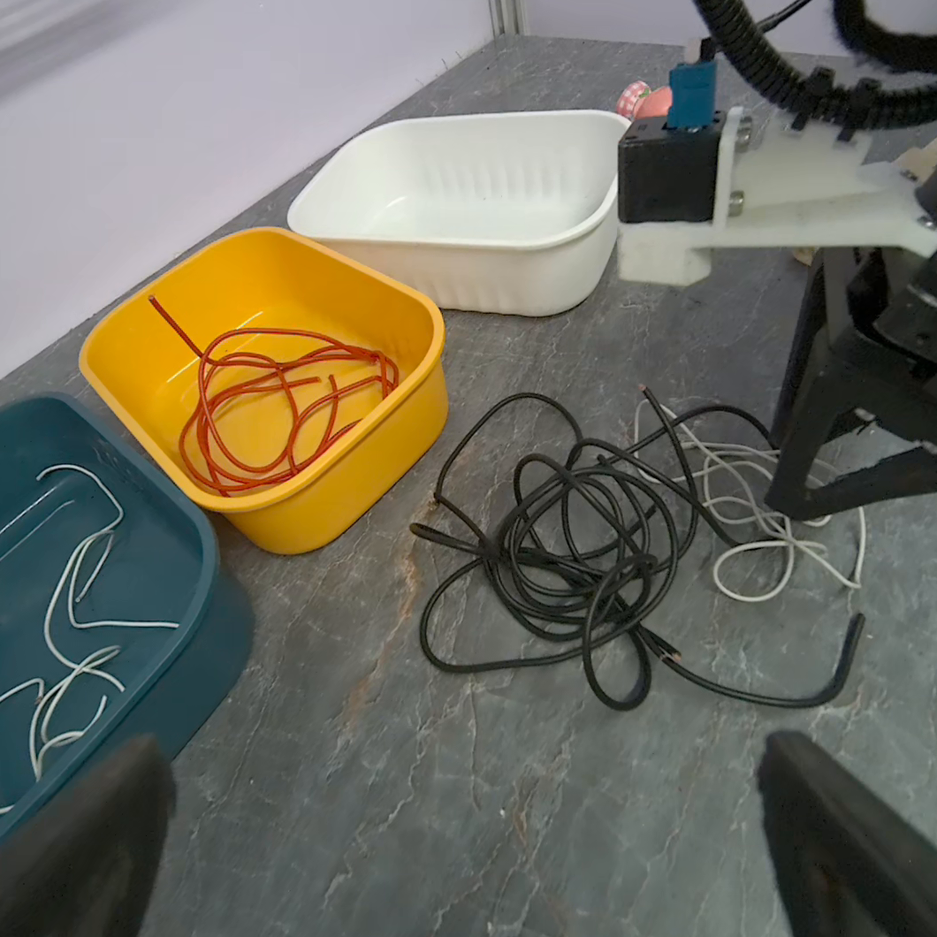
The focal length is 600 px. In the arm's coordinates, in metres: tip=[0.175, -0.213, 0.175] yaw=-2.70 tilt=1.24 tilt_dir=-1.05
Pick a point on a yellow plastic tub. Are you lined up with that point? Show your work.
Yellow plastic tub: pixel (266, 278)
Spot straight below the gripper: (547, 926)
Error right in the image ≈ -0.170 m
Error up in the image ≈ 0.377 m
Image right, in the arm's axes = (cos(yaw), sin(yaw)) = (cos(-2.70), sin(-2.70)) = (-0.904, -0.427)
Image up, in the arm's axes = (-sin(yaw), cos(yaw)) = (0.427, -0.904)
Move = error right × image right + error up × image up = -0.170 × (-0.904, -0.427) + 0.377 × (0.427, -0.904) = (0.315, -0.268) m
Goal = tip + move = (0.175, -0.213) + (0.315, -0.268) = (0.490, -0.481) m
Distance to move = √(0.315² + (-0.268)²) = 0.414 m
Lined up (within 0.02 m)? 0.414 ≥ 0.02, so no
